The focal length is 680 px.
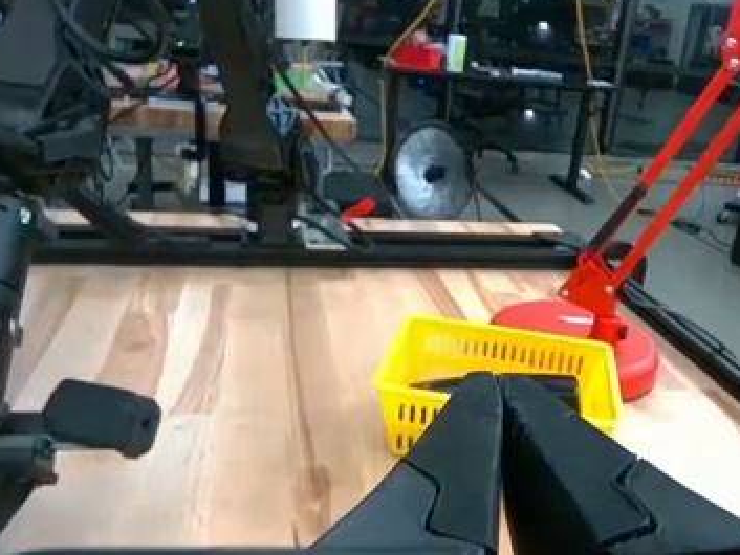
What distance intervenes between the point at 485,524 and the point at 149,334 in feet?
1.818

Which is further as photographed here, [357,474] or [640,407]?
[640,407]

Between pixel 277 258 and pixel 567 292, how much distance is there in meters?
0.322

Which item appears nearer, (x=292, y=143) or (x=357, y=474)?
(x=357, y=474)

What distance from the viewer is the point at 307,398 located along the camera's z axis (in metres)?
0.498

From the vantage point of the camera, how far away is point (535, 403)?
0.089 meters

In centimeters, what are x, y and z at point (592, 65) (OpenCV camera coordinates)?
(114.8, -109.0, 342.0)

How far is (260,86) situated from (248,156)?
3.07 inches

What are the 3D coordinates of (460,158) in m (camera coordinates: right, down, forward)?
(0.435, -0.564, 3.215)

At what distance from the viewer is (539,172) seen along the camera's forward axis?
384.7 centimetres

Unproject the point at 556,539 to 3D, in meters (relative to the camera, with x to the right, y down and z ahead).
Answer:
(0.021, 0.029, 0.072)

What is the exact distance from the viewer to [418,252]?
2.558 ft

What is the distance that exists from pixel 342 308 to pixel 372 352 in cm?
8.9

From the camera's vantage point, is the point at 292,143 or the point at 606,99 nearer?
the point at 292,143

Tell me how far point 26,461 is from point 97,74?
21.5cm

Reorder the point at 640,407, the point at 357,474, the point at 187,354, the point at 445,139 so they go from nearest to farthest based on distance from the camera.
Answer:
the point at 357,474, the point at 640,407, the point at 187,354, the point at 445,139

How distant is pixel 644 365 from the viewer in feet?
1.696

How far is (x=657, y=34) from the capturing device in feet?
11.558

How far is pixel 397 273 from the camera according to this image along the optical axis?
2.434 feet

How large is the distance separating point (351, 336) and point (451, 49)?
8.655 ft

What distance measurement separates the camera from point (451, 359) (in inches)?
19.66

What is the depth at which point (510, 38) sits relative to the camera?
3.424 m

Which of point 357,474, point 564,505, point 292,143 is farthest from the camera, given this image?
point 292,143
